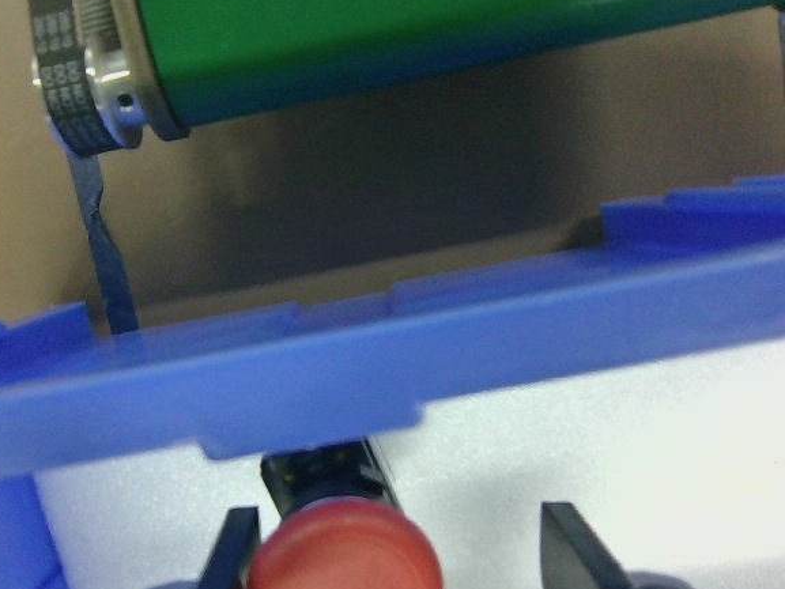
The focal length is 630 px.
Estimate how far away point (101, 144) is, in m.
0.152
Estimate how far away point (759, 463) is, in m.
0.197
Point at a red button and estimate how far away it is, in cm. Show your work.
Location: (347, 566)
Edge pixels: (252, 565), (438, 565)
Size in pixels = 438 - 252 = 186 px
Actual size ≈ 3.8 cm
Depth = focal length × actual size / size in pixels = 630 × 3.8 / 186 = 12.9 cm
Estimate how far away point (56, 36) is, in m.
0.143
